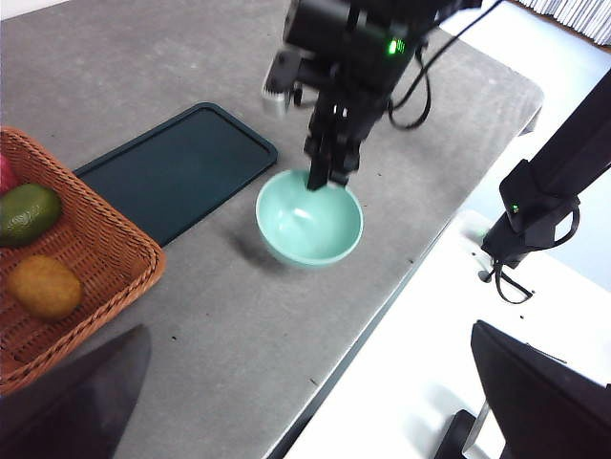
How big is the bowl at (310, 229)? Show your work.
True size ~ 12.8 cm
Opposite edges: (257, 201), (357, 242)
Size in pixels = sqrt((357 - 257)**2 + (242 - 201)**2) = 108 px
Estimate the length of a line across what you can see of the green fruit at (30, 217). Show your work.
True size ~ 6.3 cm
Opposite edges: (30, 184), (30, 241)
Size in pixels = 241 - 184 = 57 px
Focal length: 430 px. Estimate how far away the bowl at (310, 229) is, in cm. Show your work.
Distance from the camera = focal length * true size / size in pixels = 430 * 12.8 / 108 = 51.0 cm
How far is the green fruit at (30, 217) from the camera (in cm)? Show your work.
Distance from the camera = focal length * true size / size in pixels = 430 * 6.3 / 57 = 47.5 cm
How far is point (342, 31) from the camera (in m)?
0.37
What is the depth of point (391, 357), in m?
0.51
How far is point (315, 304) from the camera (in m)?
0.53
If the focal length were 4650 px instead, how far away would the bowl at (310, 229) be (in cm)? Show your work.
Distance from the camera = focal length * true size / size in pixels = 4650 * 12.8 / 108 = 551.1 cm
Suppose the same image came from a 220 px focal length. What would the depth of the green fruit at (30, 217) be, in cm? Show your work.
Distance from the camera = focal length * true size / size in pixels = 220 * 6.3 / 57 = 24.3 cm
